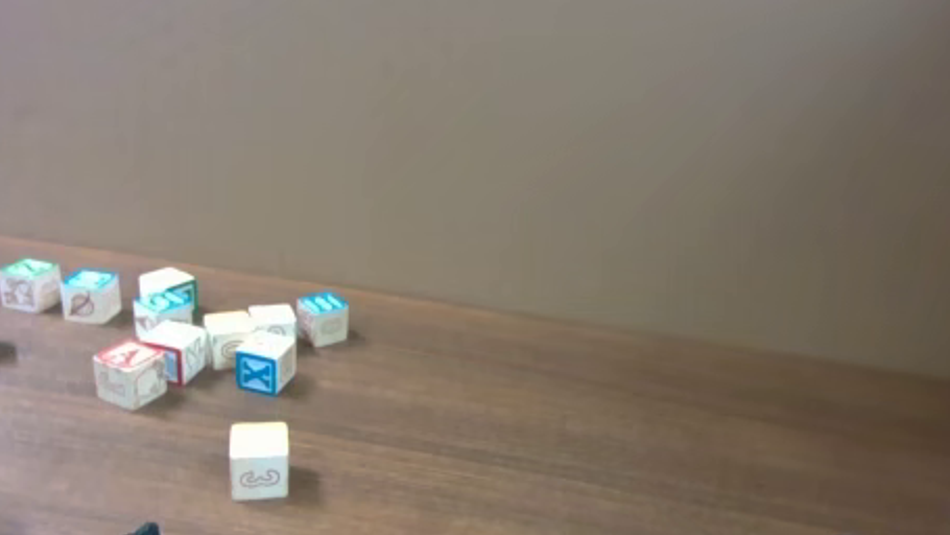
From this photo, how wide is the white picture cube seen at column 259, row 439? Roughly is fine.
About 3 cm.
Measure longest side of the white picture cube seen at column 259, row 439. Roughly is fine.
About 4 cm.
